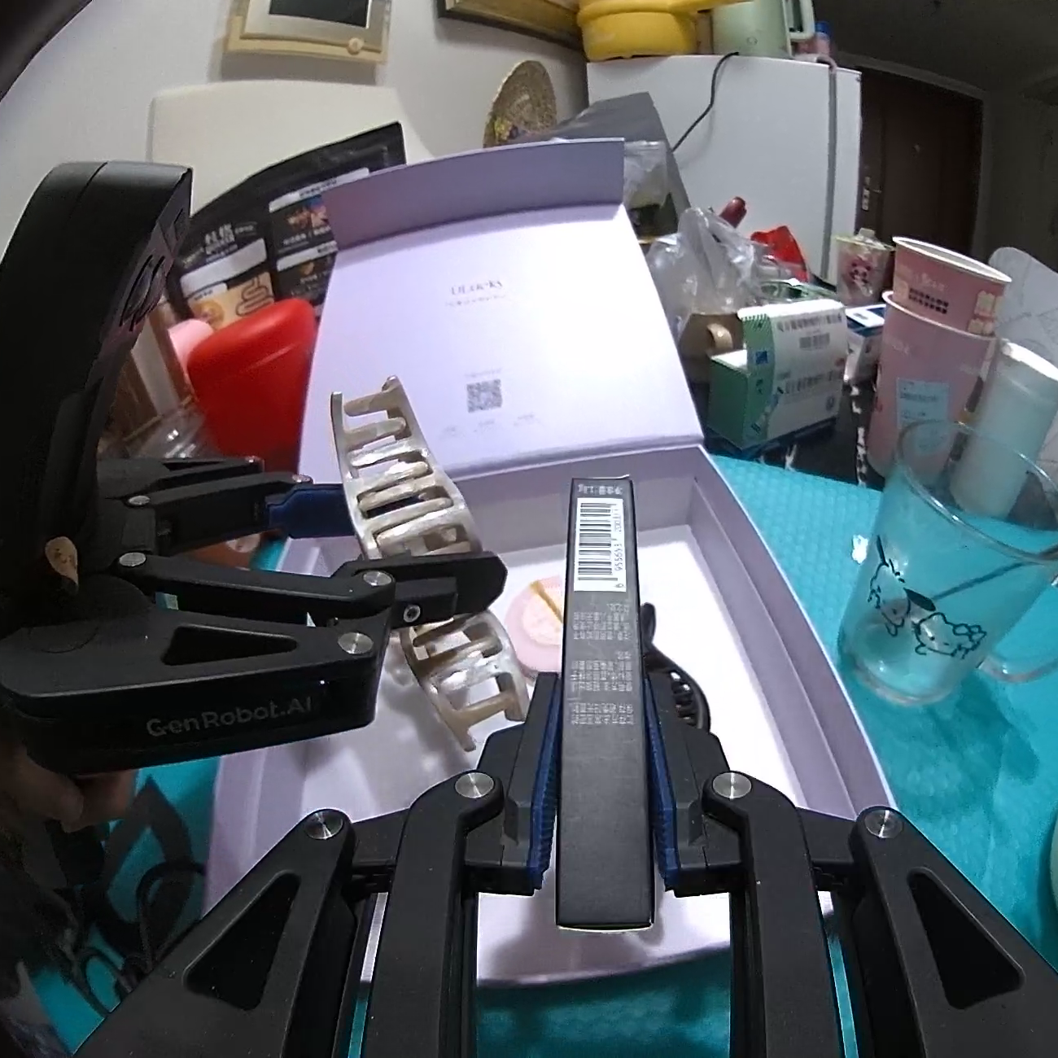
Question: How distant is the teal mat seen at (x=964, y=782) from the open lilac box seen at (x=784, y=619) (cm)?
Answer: 12.1

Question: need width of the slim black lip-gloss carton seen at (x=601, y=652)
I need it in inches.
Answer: 0.7

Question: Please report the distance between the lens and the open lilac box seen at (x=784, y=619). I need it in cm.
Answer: 18.7

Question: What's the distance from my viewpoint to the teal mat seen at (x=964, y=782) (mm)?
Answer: 165

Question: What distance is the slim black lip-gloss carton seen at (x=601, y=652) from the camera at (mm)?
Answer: 109

